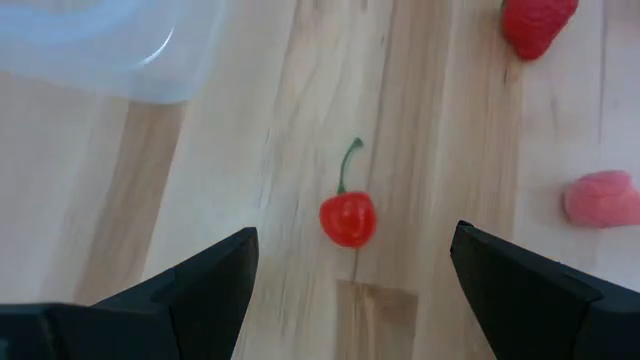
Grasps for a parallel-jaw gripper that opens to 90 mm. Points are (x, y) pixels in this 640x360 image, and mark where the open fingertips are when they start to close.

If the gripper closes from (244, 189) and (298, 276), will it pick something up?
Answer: No

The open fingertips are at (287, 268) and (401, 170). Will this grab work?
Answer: Yes

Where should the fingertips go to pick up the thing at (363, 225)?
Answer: [[323, 177], [371, 266]]

